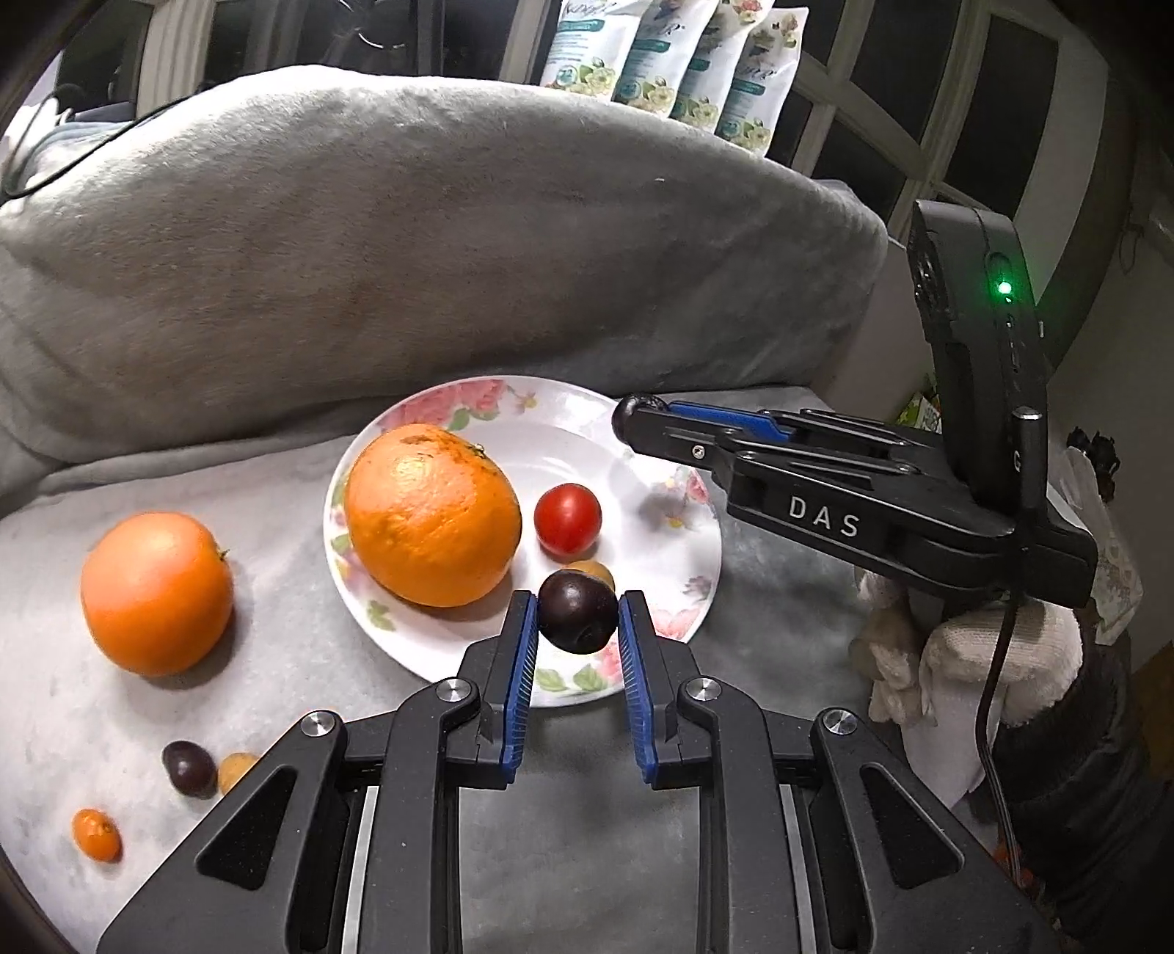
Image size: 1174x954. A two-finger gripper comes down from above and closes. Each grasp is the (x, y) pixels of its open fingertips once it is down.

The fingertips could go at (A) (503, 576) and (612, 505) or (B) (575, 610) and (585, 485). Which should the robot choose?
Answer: B

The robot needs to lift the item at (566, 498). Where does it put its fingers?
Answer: [[547, 481], [580, 605]]

